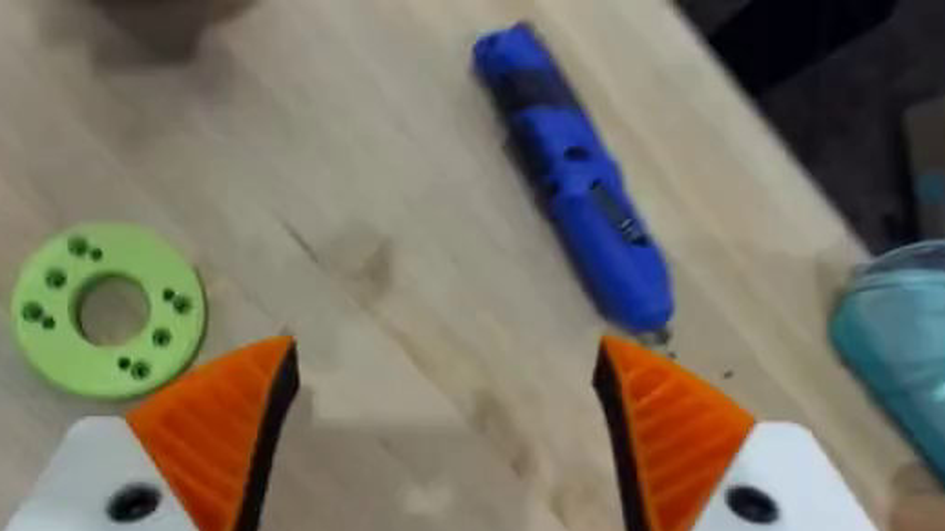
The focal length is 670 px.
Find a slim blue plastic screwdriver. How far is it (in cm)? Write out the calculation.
Location: (575, 177)
Edges: (541, 204), (617, 165)
Span in pixels = sqrt((617 - 541)^2 + (204 - 165)^2) = 85 px
Actual span: about 4.8 cm
Depth = focal length * actual span / span in pixels = 670 * 4.8 / 85 = 37.8 cm
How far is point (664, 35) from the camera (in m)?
0.46
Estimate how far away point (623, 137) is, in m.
0.44
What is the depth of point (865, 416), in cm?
46.8
